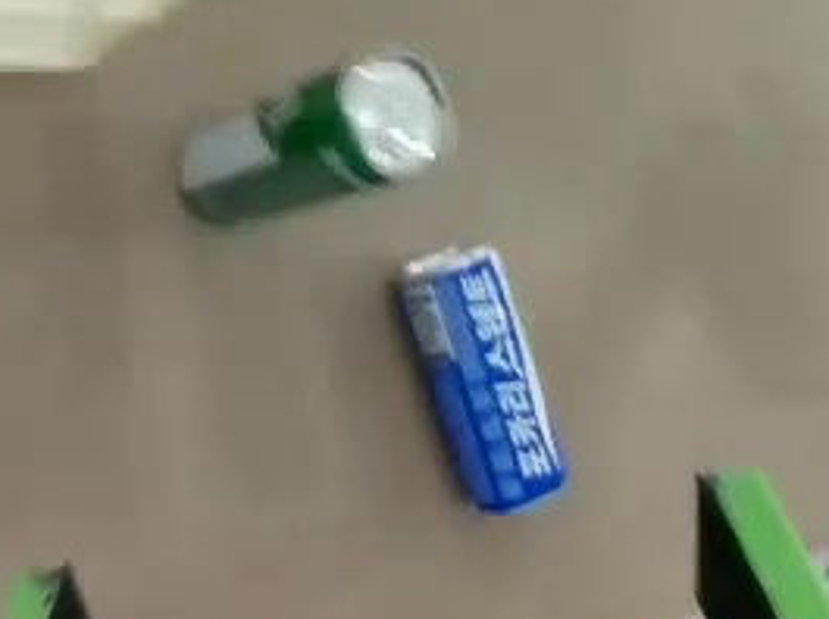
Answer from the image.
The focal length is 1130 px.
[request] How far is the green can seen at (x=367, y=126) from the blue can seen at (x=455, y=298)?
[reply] 0.15 m.
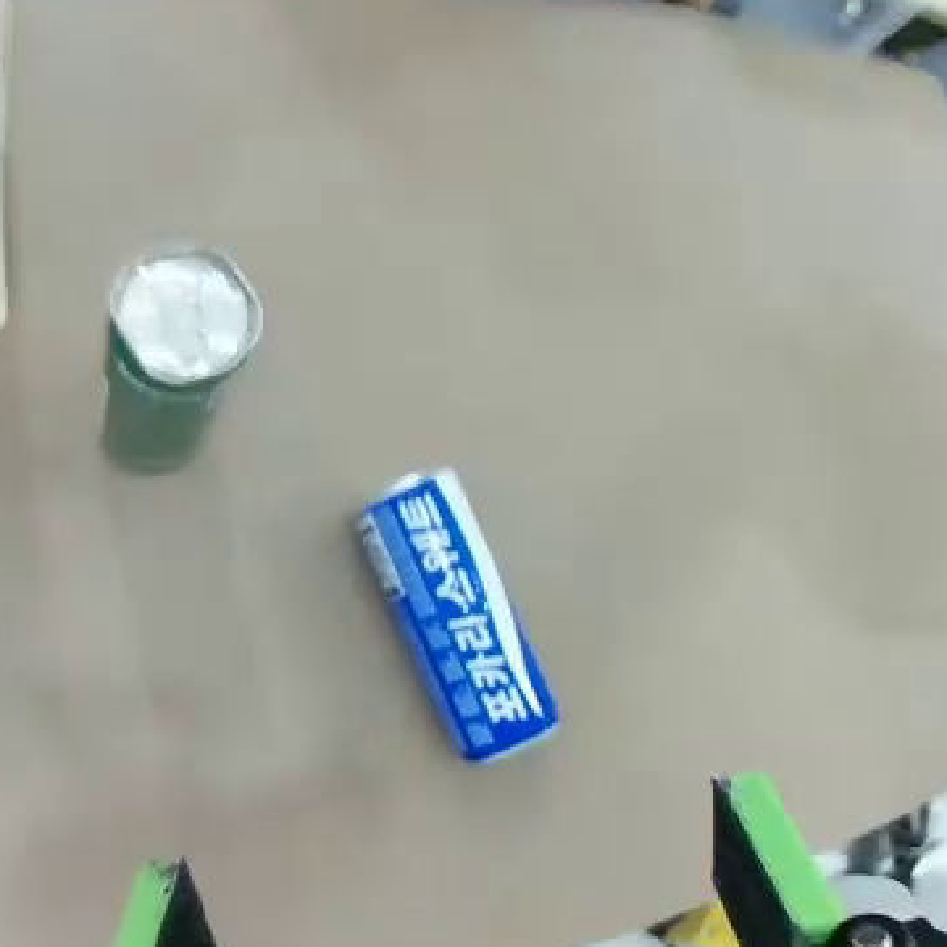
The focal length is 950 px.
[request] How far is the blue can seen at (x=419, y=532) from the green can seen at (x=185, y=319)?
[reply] 0.15 m.
